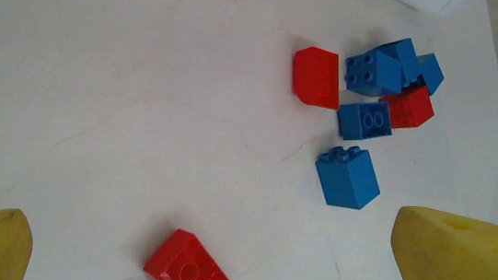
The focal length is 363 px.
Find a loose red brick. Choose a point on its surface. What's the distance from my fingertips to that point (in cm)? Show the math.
Where the fingertips would meet: pixel (209, 227), depth ≈ 9.4 cm
Loose red brick: pixel (316, 77), depth ≈ 28.2 cm
Ahead = object depth - fingertip depth = 28.2 - 9.4 = 18.8 cm
Right of the fingertips ≈ 8.6 cm
Down from the fingertips ≈ -4.6 cm
Distance = sqrt(ahead^2 + right^2 + down^2) = sqrt(18.8^2 + 8.6^2 + (-4.6)^2) = 21.2 cm
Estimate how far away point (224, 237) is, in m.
0.246
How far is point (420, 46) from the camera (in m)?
0.429
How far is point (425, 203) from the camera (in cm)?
38.9
